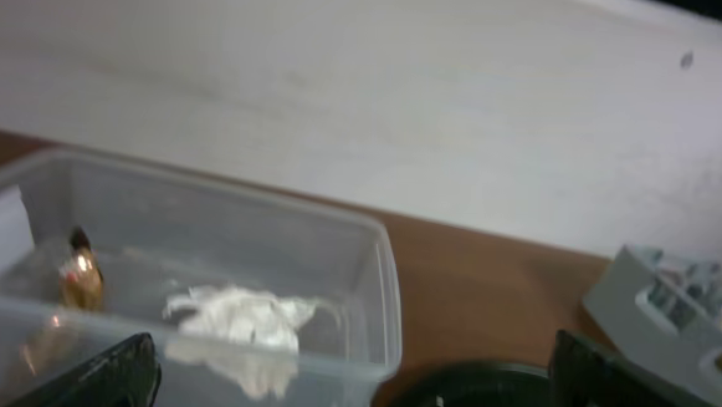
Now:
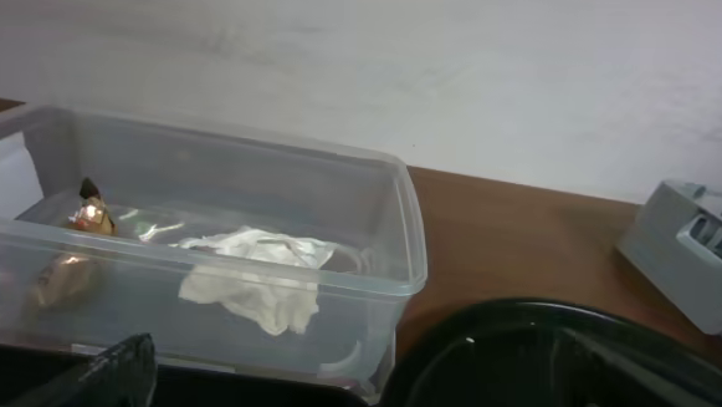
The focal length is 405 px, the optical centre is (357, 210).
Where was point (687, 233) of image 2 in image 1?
[645, 296]
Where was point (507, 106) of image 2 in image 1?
[486, 161]
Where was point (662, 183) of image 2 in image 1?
[624, 247]
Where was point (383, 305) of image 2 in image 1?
[358, 386]
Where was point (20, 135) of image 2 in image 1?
[16, 188]
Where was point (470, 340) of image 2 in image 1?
[440, 405]
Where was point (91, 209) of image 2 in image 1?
[81, 262]
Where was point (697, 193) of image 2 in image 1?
[655, 258]
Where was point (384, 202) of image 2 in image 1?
[365, 262]
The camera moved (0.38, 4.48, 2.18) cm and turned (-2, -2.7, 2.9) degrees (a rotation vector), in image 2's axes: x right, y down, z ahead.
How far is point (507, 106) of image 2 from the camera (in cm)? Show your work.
Same point in image 1: (486, 161)
Lens distortion: small
Corrected for the turn = (486, 161) rotated by (2, 2.7, -2.9) degrees = (505, 139)
Disparity in y = 139 - 106 = 33 px
Pixels from centre = 139 - 210 = -71 px
Depth = (focal length · move down - pixels from centre · move ahead) / disparity = (405 · 4.48 - (-71) · 2.18) / 33 = (1814.4 - (-154.78)) / 33 = 1969.18 / 33 = 59.7 cm
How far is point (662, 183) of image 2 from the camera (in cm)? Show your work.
Same point in image 1: (624, 247)
Lens distortion: small
Corrected for the turn = (624, 247) rotated by (2, 2.7, -2.9) degrees = (653, 219)
Disparity in y = 219 - 183 = 36 px
Pixels from centre = 219 - 210 = 9 px
Depth = (focal length · move down - pixels from centre · move ahead) / disparity = (405 · 4.48 - 9 · 2.18) / 36 = (1814.4 - 19.62) / 36 = 1794.78 / 36 = 49.9 cm
